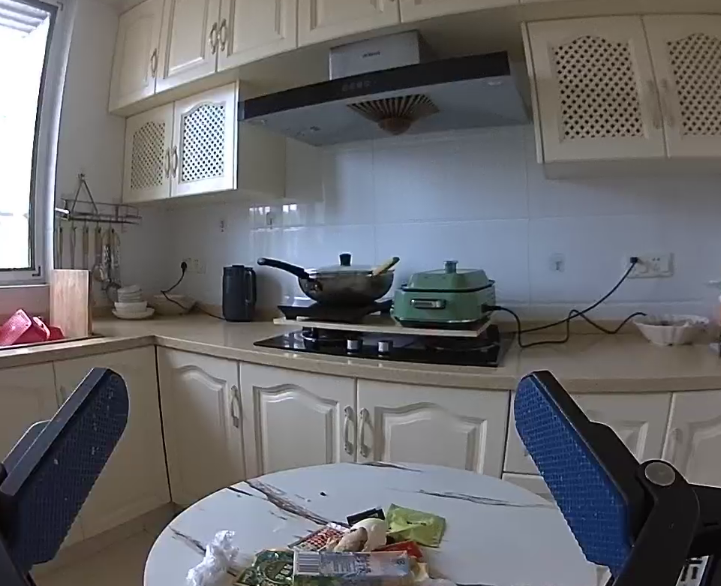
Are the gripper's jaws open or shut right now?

Wide open

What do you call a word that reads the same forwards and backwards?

It is called a palindrome, such as "level".

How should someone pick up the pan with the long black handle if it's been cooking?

Grip it firmly by the black handle, keep it level so the lid doesn't slide off, and avoid touching the metal body.

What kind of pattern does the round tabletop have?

It has dark, marble-like veins running across a white surface.

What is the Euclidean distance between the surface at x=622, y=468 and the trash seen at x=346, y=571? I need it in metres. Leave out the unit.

0.43

